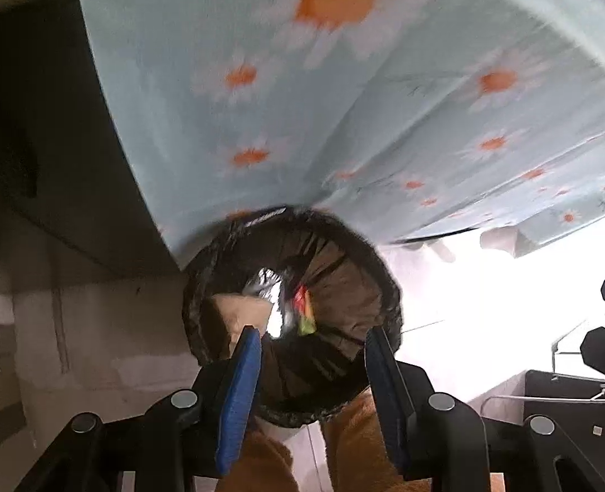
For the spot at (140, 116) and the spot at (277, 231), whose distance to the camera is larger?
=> spot at (277, 231)
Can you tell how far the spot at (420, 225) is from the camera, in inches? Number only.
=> 19.8
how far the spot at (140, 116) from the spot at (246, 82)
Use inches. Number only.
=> 1.9
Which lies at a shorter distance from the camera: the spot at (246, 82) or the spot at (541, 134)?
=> spot at (246, 82)
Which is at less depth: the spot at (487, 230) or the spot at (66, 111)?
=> spot at (66, 111)
